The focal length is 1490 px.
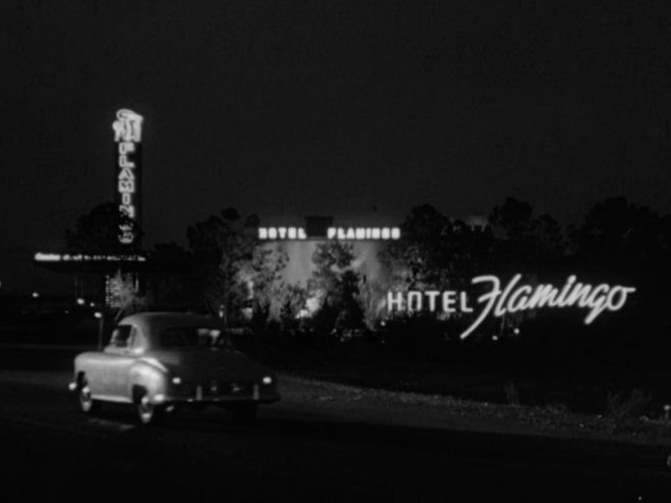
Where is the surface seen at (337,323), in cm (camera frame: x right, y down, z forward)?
(8, 381, 7870)

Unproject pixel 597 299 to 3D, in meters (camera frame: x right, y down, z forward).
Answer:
(11.02, 2.02, 62.99)

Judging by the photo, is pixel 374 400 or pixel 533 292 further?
pixel 533 292

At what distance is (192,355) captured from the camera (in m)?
21.7

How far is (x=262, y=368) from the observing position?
22.3 metres

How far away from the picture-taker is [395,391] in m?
35.2

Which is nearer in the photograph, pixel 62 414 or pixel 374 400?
pixel 62 414

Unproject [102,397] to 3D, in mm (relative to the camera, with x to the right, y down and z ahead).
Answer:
(-3664, 2297, 23447)

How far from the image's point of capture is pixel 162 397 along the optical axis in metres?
21.3

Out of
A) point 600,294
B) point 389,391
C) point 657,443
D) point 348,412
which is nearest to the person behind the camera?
point 657,443

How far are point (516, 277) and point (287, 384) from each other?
30.1 metres

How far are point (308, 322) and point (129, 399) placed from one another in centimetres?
4955

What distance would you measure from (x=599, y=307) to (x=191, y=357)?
43548mm

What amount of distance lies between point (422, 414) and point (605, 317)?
52.7 meters

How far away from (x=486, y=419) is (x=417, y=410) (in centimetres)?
199

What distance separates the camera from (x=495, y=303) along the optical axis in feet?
211

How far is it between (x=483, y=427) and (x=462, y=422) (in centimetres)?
95

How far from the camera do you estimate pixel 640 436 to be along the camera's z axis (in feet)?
72.7

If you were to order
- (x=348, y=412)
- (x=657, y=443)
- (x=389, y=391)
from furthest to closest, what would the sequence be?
1. (x=389, y=391)
2. (x=348, y=412)
3. (x=657, y=443)

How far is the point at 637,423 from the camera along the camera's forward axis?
25.5 meters

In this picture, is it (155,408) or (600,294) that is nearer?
(155,408)

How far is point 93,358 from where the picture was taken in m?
24.1

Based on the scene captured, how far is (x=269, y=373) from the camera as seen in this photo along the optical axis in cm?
2227
